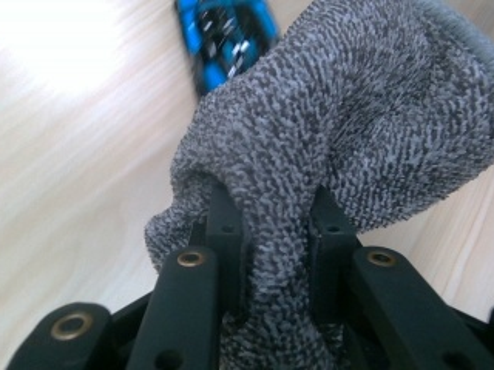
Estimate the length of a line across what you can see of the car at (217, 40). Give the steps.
True size ≈ 6.3 cm
Edge pixels: (185, 49), (275, 25)
Size in pixels = sqrt((275 - 185)^2 + (49 - 25)^2) = 93 px
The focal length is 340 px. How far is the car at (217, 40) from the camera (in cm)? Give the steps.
Distance from the camera = focal length * true size / size in pixels = 340 * 6.3 / 93 = 23.0 cm
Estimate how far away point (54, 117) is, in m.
0.223
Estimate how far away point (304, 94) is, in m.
0.085
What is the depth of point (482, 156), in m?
0.099
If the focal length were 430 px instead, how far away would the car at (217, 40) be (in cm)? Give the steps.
Distance from the camera = focal length * true size / size in pixels = 430 * 6.3 / 93 = 29.1 cm
